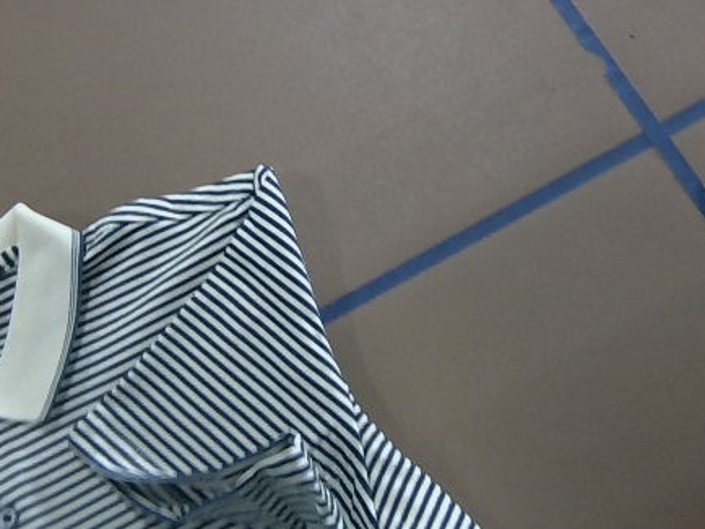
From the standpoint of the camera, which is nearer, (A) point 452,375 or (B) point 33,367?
(A) point 452,375

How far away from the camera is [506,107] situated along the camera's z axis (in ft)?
1.403

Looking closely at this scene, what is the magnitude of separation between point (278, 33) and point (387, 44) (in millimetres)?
69

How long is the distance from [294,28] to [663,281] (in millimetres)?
262

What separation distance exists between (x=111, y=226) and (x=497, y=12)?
25.9 centimetres

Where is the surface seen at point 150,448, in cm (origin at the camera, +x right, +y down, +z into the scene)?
(-10.7, 9.8, 40.1)

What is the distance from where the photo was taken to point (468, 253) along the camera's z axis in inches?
16.09

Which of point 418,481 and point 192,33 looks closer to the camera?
point 418,481

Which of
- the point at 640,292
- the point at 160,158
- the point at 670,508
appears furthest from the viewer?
the point at 160,158

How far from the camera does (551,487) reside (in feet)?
1.216

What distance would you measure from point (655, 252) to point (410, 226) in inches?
5.15

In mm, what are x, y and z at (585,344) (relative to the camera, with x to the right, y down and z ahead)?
(120, 42, 386)

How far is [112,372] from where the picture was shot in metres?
0.417

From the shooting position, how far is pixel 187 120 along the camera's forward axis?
0.458m

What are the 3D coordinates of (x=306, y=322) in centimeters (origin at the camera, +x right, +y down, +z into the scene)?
(-2.4, 3.0, 39.7)

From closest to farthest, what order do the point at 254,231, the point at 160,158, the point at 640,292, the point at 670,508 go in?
the point at 670,508 < the point at 640,292 < the point at 254,231 < the point at 160,158

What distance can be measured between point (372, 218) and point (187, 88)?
0.146m

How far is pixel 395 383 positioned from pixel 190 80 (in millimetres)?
226

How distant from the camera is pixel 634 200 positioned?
0.402 meters

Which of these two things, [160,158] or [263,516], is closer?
[263,516]

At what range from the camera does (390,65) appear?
447 millimetres

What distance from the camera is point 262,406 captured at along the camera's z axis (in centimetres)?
39.5

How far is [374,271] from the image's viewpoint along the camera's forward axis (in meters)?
0.416
